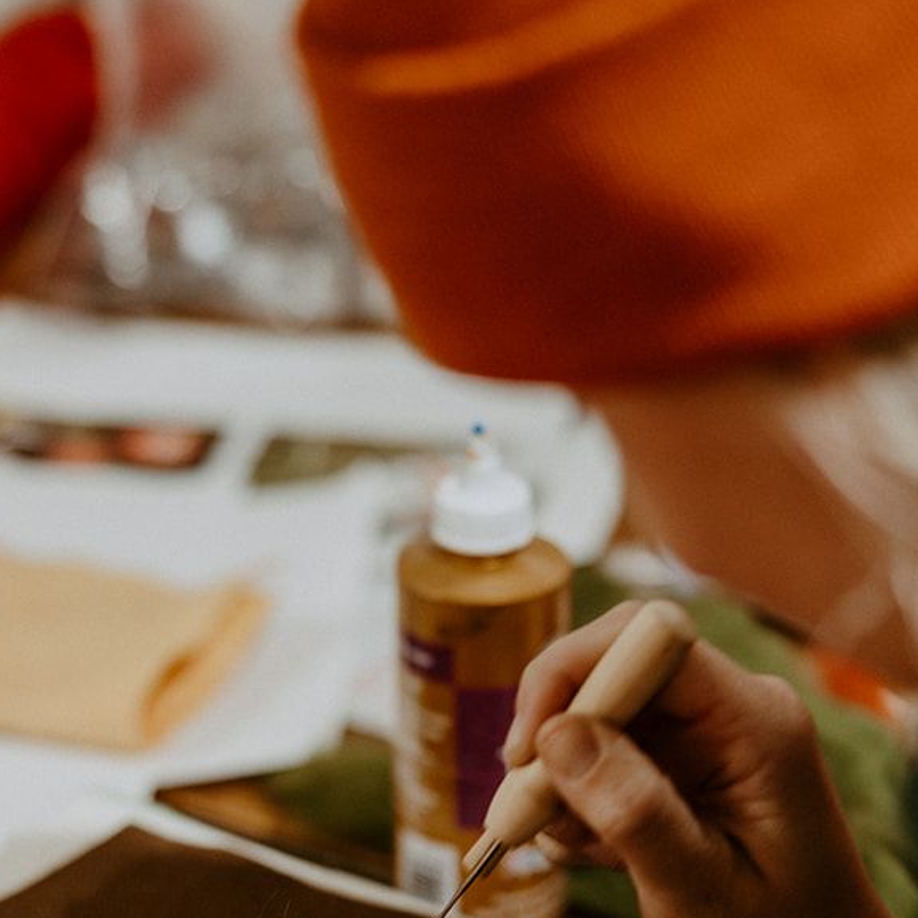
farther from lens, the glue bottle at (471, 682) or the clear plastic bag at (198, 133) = clear plastic bag
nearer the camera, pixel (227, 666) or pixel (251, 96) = pixel (227, 666)
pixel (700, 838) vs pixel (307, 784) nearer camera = pixel (700, 838)
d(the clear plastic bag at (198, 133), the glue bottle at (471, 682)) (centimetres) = 63
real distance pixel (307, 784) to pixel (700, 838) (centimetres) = 25
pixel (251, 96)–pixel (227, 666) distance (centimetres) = 44
